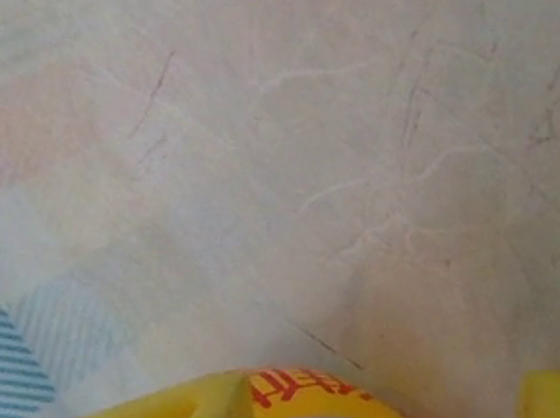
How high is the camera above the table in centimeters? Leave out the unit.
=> 5.4
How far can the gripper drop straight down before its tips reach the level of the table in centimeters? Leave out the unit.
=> 1.8
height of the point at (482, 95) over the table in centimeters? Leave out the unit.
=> 0.0
